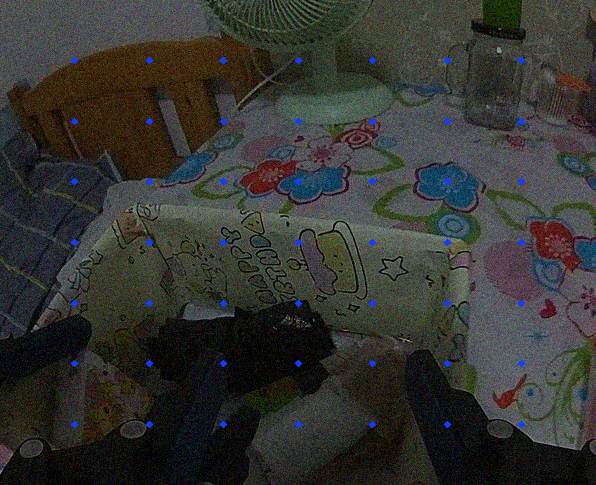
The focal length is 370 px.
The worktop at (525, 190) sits 12.8 in from the camera.
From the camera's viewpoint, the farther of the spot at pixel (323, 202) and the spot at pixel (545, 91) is the spot at pixel (545, 91).
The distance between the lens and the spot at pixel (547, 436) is 6.3 in.
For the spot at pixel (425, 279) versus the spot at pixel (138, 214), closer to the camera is the spot at pixel (425, 279).
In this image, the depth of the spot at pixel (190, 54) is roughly 24.6 in.
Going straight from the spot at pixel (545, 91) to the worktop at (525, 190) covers 8.8 in.
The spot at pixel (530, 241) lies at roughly 10.7 in from the camera.
